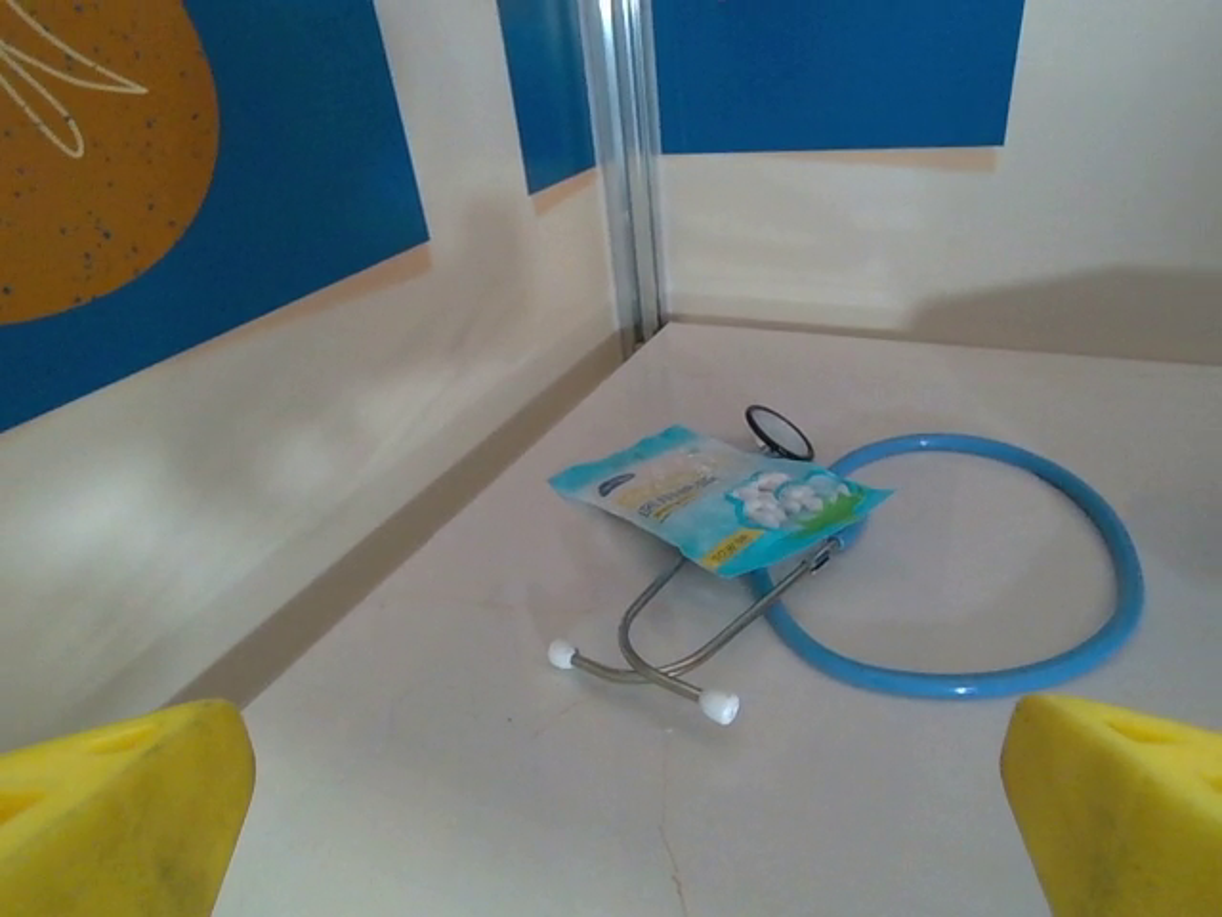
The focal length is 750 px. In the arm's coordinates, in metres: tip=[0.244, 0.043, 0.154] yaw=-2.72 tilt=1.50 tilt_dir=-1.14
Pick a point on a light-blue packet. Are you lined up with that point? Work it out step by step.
Light-blue packet: at (739, 511)
Spot straight below the gripper: below the image
Gap right in the image: about 0.043 m
Gap up in the image: about 0.212 m
Image right, in the arm's axes = (cos(yaw), sin(yaw)) = (cos(-2.72), sin(-2.72)) = (-0.912, -0.409)
Image up, in the arm's axes = (-sin(yaw), cos(yaw)) = (0.409, -0.912)
Move = gap right * image right + gap up * image up = 0.043 * (-0.912, -0.409) + 0.212 * (0.409, -0.912) = (0.047, -0.211) m
New position = tip + move = (0.244, 0.043) + (0.047, -0.211) = (0.291, -0.168) m
Length of the move = sqrt(0.047^2 + (-0.211)^2) = 0.216 m
Lined up (within 0.02 m)? 0.216 >= 0.02, so no
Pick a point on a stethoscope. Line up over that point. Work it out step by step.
Stethoscope: at (778, 434)
Spot straight below the gripper: below the image
Gap right in the image: about 0.078 m
Gap up in the image: about 0.316 m
Image right, in the arm's axes = (cos(yaw), sin(yaw)) = (cos(-2.72), sin(-2.72)) = (-0.912, -0.409)
Image up, in the arm's axes = (-sin(yaw), cos(yaw)) = (0.409, -0.912)
Move = gap right * image right + gap up * image up = 0.078 * (-0.912, -0.409) + 0.316 * (0.409, -0.912) = (0.058, -0.320) m
New position = tip + move = (0.244, 0.043) + (0.058, -0.320) = (0.302, -0.277) m
Length of the move = sqrt(0.058^2 + (-0.320)^2) = 0.325 m
Lined up to begin with (within 0.02 m)? 0.325 >= 0.02, so no
